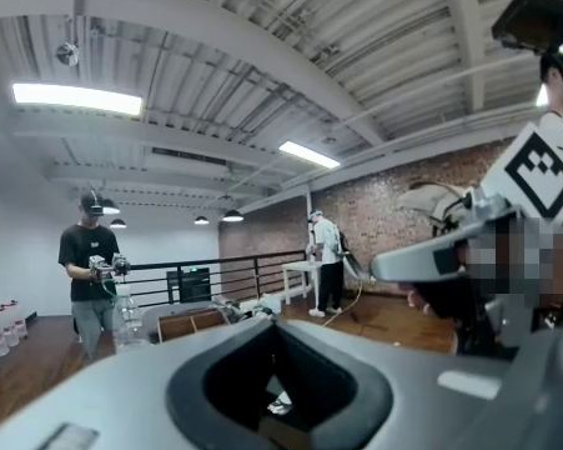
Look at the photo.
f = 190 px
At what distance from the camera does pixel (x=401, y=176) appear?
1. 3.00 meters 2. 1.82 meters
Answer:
1.
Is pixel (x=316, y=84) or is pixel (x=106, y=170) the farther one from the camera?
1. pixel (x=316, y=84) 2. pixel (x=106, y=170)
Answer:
2.
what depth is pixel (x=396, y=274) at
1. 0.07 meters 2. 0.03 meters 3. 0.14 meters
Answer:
3.
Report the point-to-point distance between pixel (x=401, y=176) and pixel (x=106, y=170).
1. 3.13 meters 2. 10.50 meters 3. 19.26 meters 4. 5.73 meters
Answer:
4.
